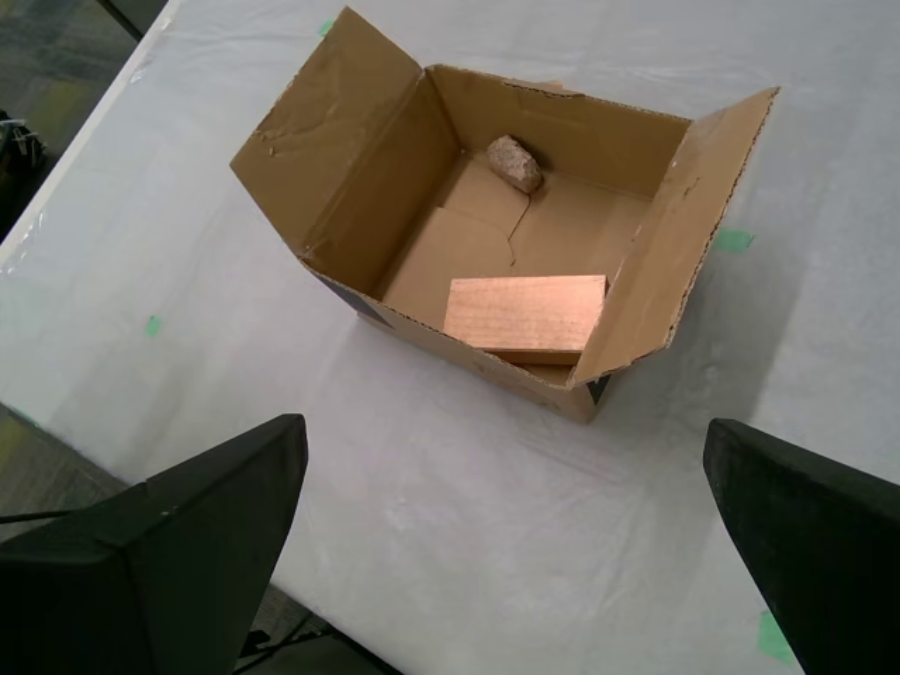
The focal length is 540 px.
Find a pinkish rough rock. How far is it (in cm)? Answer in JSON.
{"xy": [511, 161], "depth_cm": 48.0}
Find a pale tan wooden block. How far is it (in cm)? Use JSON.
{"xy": [526, 319], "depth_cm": 41.6}
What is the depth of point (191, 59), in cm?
77.5
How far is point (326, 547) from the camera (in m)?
0.447
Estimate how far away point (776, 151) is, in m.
0.446
